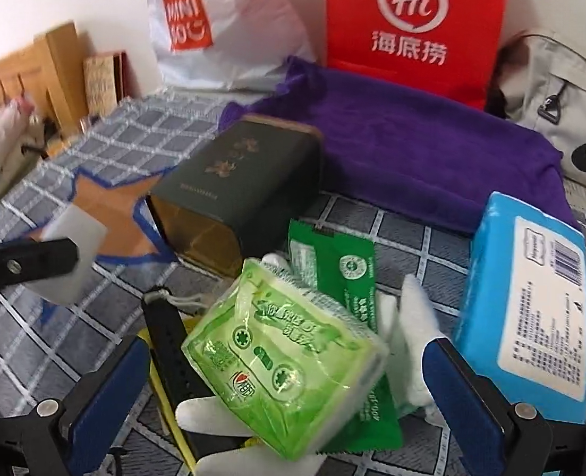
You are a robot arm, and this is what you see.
Operator: So is the spot at x=287, y=5 further from the camera than 5.9 in, would you say? Answer yes or no.
Robot: yes
Operator: Pick the farther one: the spot at x=102, y=262 or the spot at x=539, y=107.
Robot: the spot at x=539, y=107
Operator: Give me the depth of the spot at x=98, y=222. Use inches.
Robot: 6.1 in
Operator: Estimate depth: the spot at x=389, y=173. Use inches.
Robot: 9.8 in
Operator: The spot at x=339, y=21 and the spot at x=166, y=445: which of them is farther from the lens?
Robot: the spot at x=339, y=21
